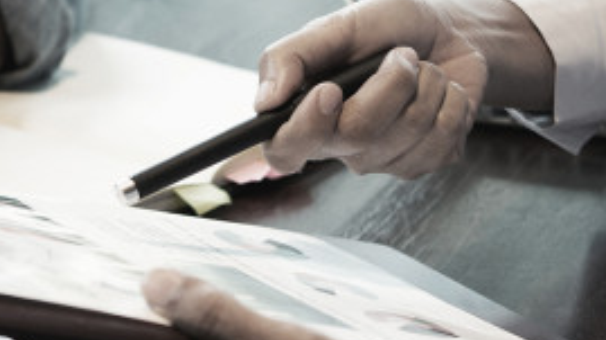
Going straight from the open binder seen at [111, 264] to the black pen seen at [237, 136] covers 0.7 ft.
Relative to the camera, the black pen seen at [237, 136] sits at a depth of 4.1 ft.
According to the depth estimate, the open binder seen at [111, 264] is 3.5 ft from the camera.
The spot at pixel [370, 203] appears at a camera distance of 4.4 ft.
